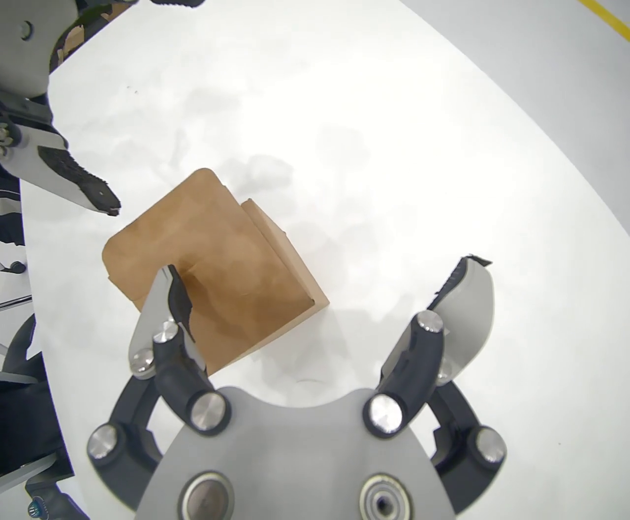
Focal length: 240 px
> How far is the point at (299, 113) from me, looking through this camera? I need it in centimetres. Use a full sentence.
The distance between the lens and the point at (299, 113) is 26.0cm.
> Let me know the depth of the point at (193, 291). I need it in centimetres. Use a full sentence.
The point at (193, 291) lies at roughly 11.9cm from the camera.
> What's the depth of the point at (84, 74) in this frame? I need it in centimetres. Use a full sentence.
Relative to the camera, the point at (84, 74) sits at a depth of 35.9cm.
